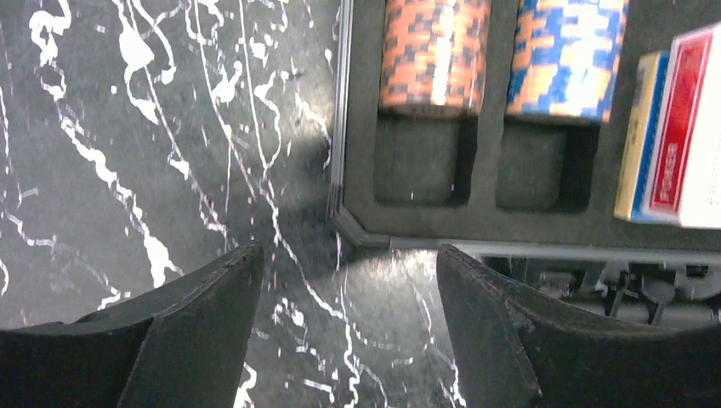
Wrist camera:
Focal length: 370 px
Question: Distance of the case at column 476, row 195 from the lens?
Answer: Estimated at 15.1cm.

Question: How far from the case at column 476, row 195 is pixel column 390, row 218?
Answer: roughly 3.7cm

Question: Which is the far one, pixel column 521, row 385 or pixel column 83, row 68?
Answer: Pixel column 83, row 68 is further.

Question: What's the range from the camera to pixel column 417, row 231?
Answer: About 15.3cm.

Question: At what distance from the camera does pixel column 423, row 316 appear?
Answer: Its depth is about 21.6cm.

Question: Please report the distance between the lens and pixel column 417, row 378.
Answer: 22.2cm from the camera.

